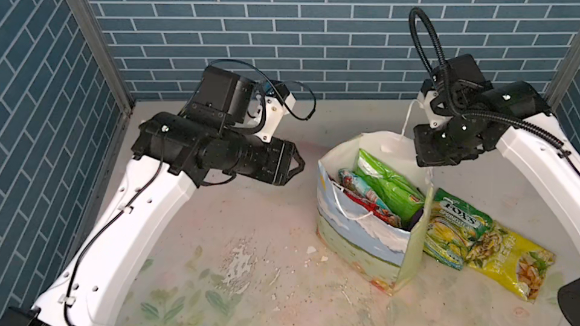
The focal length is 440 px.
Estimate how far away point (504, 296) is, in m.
0.896
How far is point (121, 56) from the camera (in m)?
1.144
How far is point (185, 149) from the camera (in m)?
0.476
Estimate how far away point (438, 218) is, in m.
0.965
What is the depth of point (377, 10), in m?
1.051
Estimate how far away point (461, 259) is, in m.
0.921
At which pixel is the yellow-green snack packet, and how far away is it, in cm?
(499, 253), 91.3 cm
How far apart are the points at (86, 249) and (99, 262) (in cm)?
2.0
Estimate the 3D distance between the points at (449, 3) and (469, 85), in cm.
49.4
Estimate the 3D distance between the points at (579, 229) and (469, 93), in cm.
21.9
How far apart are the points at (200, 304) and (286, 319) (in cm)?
17.5
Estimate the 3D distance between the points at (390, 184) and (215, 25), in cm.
58.1
